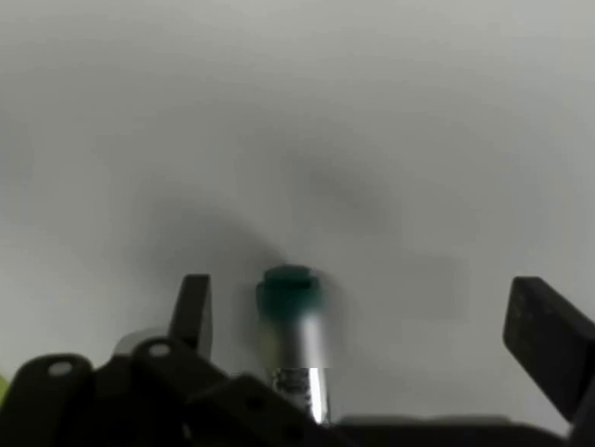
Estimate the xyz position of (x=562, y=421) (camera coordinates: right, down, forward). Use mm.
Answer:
(86, 64, 189)

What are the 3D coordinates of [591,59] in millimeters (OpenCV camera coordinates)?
(83, -46, 166)

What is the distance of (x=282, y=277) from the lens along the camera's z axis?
170 mm

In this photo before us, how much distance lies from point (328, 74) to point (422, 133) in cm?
3.2

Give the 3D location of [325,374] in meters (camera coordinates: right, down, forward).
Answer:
(0.008, 0.047, 0.176)

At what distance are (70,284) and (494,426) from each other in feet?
0.436

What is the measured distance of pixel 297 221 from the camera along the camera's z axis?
174mm

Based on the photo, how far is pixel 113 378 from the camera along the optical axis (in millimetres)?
112

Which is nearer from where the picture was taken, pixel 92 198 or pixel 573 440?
pixel 573 440

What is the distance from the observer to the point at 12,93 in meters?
0.164

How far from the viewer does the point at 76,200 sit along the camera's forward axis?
0.561ft

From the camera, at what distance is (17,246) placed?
173mm

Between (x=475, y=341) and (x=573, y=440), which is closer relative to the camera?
(x=573, y=440)

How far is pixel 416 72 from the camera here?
166 mm

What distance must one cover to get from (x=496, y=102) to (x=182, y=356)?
116mm

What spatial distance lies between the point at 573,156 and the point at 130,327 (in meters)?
0.146

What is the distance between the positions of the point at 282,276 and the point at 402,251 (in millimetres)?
38

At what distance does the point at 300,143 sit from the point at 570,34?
81 mm

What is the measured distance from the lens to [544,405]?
0.187 m

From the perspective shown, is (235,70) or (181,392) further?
(235,70)

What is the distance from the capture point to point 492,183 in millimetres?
172
